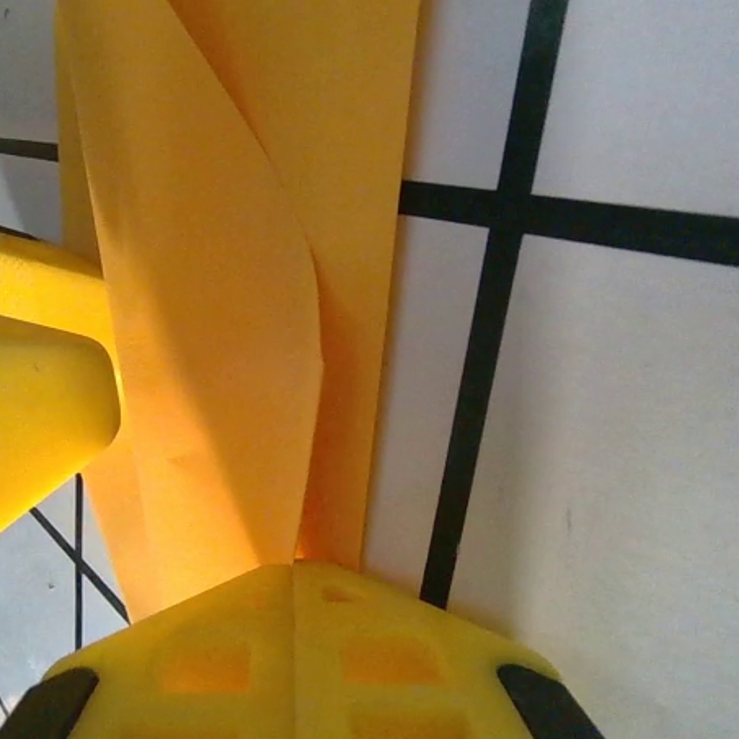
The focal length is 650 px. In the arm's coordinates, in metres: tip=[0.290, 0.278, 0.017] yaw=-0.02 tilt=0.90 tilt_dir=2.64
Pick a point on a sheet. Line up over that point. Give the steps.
Sheet: pixel (229, 291)
Where the gripper would land: (319, 586)
Error right in the picture ≈ -0.012 m
Error up in the picture ≈ 0.045 m
Picture right, in the arm's axes = (cos(yaw), sin(yaw)) = (cos(-0.02), sin(-0.02)) = (1.000, -0.020)
Picture up, in the arm's axes = (-sin(yaw), cos(yaw)) = (0.020, 1.000)
Move = error right × picture right + error up × picture up = -0.012 × (1.000, -0.020) + 0.045 × (0.020, 1.000) = (-0.011, 0.045) m
Goal = tip + move = (0.290, 0.278) + (-0.011, 0.045) = (0.279, 0.323) m
Distance to move = √((-0.011)² + 0.045²) = 0.046 m
Already lined up (within 0.02 m)? 0.046 ≥ 0.02, so no
